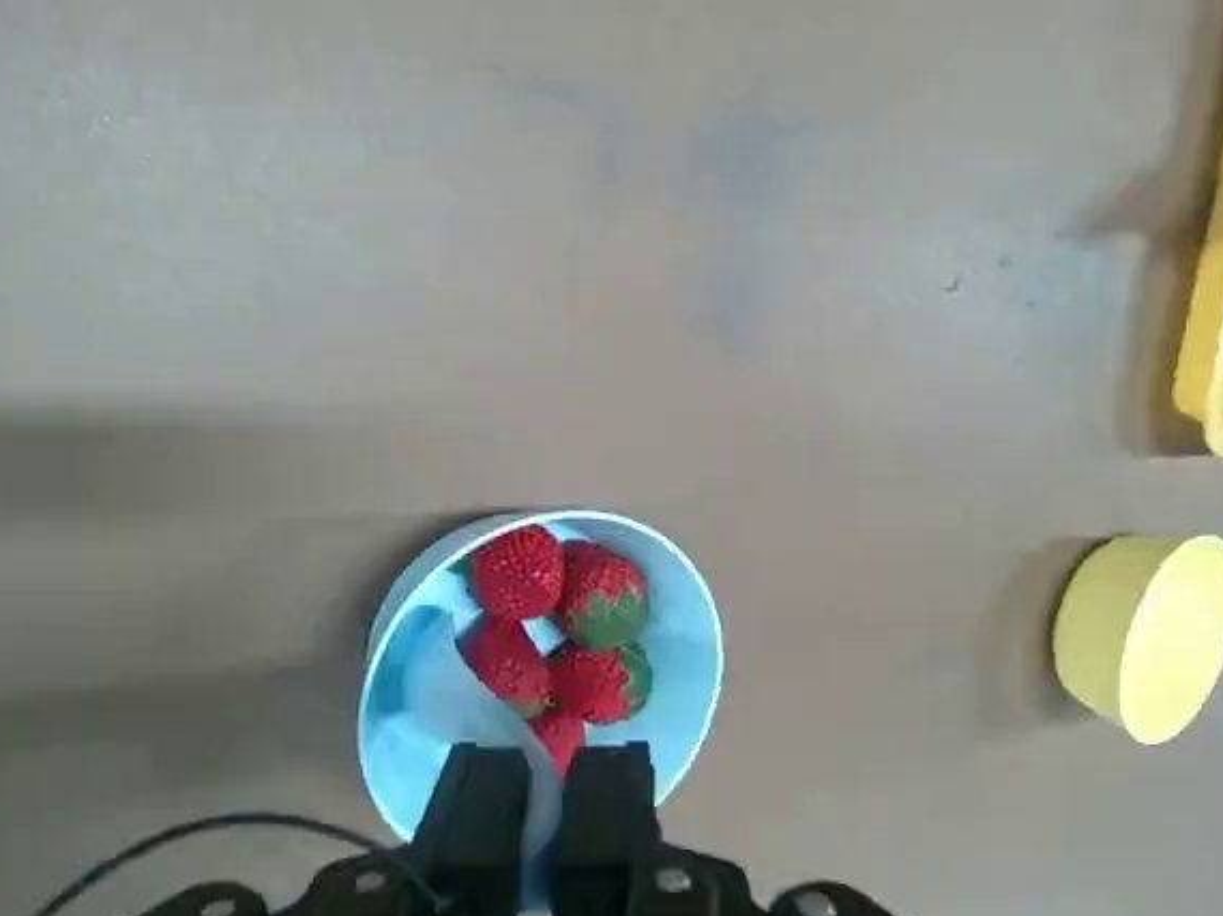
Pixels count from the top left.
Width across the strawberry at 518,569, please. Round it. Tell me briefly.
The width of the strawberry at 518,569 is 3 centimeters.
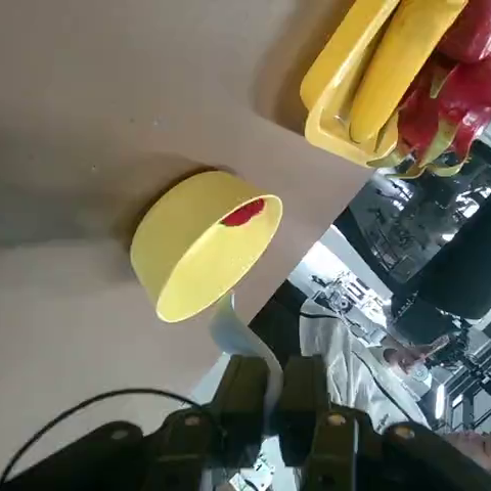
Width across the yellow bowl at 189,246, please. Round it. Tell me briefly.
The width of the yellow bowl at 189,246 is 10 centimeters.
